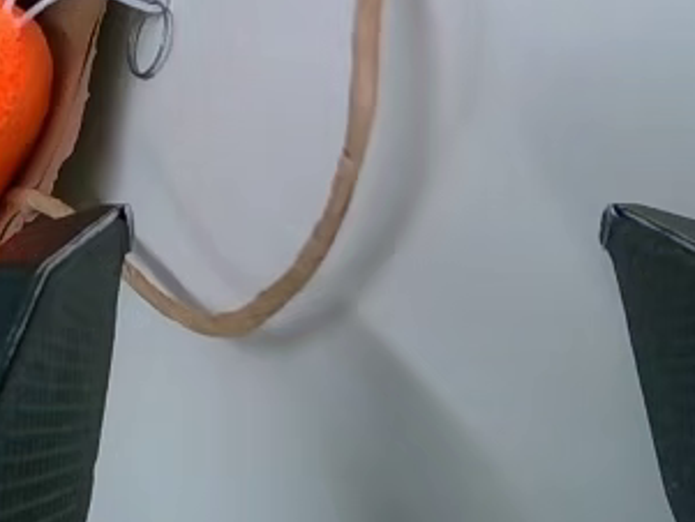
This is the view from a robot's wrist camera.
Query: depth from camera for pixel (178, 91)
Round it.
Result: 8 in
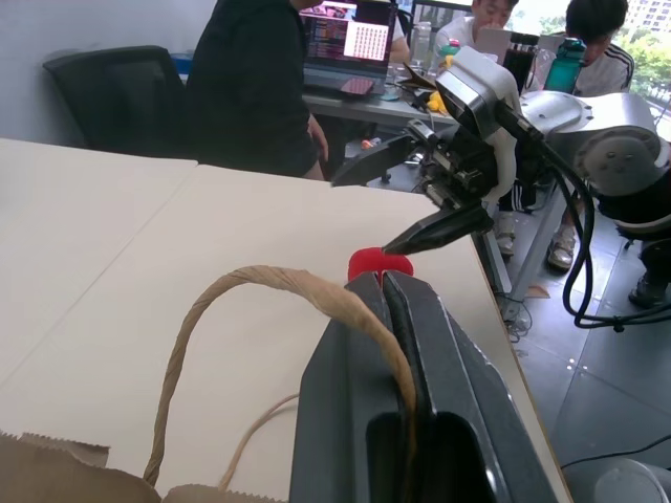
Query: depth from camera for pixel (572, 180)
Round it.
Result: 11 in
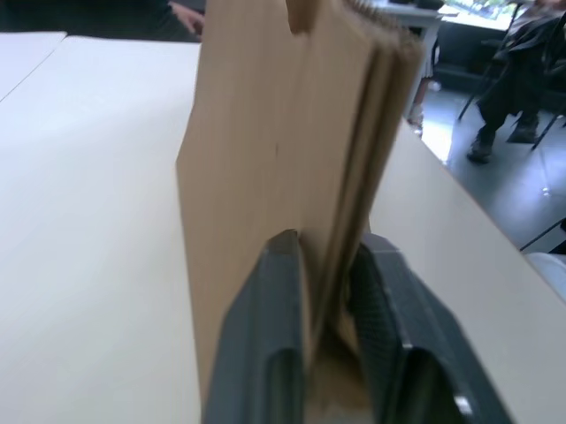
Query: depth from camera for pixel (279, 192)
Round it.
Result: 4 in
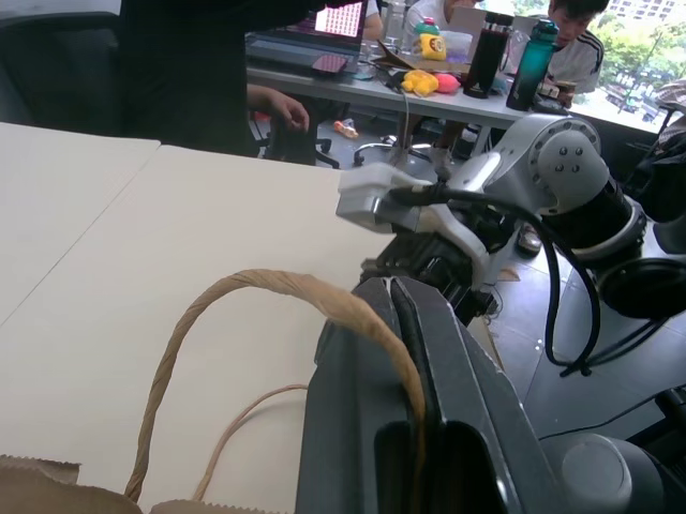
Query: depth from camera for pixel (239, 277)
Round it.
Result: 3 in
